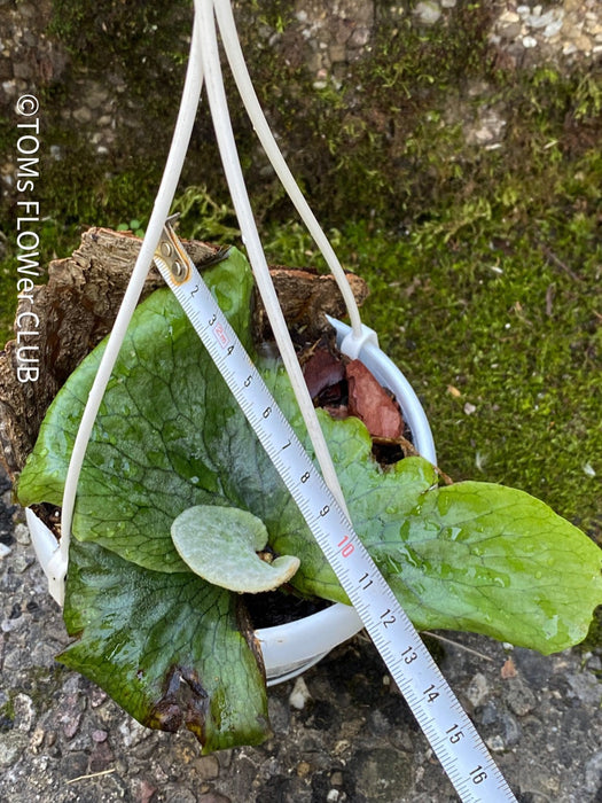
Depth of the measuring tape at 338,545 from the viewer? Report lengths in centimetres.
27.4

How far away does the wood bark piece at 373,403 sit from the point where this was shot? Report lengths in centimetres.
33.4

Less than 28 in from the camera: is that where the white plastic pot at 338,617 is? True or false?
True.

